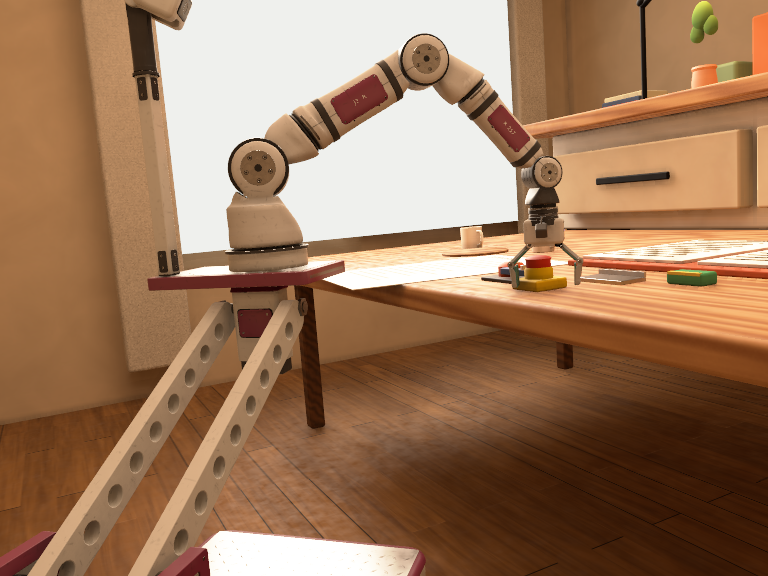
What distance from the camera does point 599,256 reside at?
1.848 meters

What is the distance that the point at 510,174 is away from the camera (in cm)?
462.1

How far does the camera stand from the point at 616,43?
452.2 cm

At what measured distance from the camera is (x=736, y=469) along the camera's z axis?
2247mm

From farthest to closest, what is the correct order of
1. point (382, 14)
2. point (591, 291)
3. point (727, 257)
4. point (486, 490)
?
point (382, 14) > point (486, 490) > point (727, 257) > point (591, 291)

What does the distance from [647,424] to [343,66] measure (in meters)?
2.654

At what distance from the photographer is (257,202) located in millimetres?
1273

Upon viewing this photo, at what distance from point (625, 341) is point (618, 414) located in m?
1.937

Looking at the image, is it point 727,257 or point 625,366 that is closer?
point 727,257

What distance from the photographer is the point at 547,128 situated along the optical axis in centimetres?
353.5

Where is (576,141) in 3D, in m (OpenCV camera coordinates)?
(1.048, -0.798, 3.577)

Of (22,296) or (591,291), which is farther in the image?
(22,296)

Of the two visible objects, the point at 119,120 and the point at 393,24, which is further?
the point at 393,24

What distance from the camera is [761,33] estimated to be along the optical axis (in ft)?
9.354

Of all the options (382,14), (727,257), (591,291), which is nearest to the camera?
(591,291)

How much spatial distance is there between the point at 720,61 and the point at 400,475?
314.2 cm

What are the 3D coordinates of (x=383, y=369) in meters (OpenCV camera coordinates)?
(-0.003, 0.493, 3.975)

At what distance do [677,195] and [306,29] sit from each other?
228.4 cm

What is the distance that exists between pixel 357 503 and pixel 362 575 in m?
0.874

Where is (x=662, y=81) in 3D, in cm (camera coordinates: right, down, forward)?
(179.4, -133.0, 423.3)

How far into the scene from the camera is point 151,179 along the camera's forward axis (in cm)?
129.9

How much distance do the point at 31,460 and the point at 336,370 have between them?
1.728 metres

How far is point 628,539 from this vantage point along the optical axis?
1.856m
